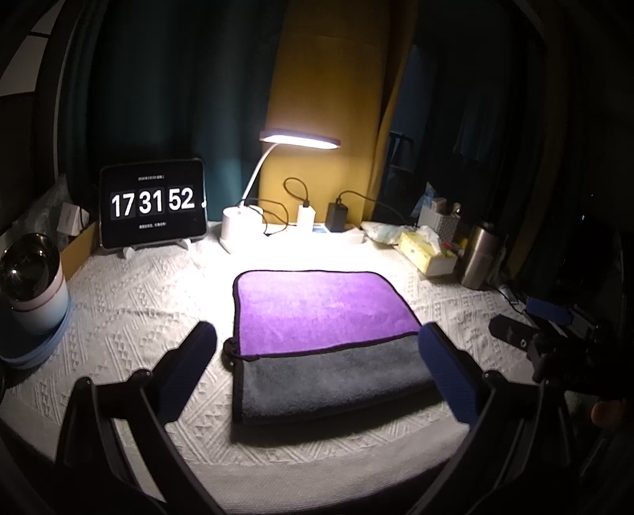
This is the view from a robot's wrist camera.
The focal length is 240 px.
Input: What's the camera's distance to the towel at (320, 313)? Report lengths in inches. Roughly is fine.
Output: I'd say 15 in.
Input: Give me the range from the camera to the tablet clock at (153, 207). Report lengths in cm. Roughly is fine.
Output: Looks like 43 cm.
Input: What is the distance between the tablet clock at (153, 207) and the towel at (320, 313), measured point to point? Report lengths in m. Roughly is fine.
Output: Around 0.41 m, point to point.
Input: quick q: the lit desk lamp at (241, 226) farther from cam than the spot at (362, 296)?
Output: yes
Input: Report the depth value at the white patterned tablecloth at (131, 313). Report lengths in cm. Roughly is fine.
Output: 28 cm or so.
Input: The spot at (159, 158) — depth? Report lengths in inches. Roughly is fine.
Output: It's roughly 18 in from the lens.
